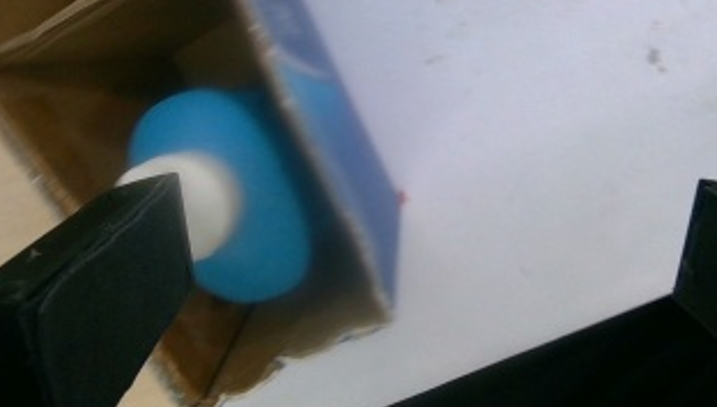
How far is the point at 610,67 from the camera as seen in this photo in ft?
1.016

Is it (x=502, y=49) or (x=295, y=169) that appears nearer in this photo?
(x=295, y=169)

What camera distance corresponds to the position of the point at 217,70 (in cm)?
32.6

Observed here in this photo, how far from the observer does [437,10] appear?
1.011 ft

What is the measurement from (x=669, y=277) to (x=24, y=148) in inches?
15.19

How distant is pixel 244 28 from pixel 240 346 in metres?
0.194

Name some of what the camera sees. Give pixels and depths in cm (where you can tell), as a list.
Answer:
- bottle (224,196): 15.4 cm
- box (315,106)

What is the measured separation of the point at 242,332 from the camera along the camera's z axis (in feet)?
0.857

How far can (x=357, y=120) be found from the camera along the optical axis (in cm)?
32.1

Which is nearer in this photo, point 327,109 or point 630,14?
point 327,109

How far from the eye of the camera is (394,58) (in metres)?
0.318

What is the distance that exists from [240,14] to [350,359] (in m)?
0.256

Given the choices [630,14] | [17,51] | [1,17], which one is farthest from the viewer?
[630,14]

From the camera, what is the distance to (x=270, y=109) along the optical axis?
0.187m

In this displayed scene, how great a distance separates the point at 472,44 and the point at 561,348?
0.294 m

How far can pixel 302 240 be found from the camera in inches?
7.42

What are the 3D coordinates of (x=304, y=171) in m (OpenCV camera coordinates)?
(-0.020, -0.012, 0.190)

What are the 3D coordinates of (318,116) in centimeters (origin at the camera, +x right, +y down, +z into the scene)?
(-1.6, -3.4, 19.5)
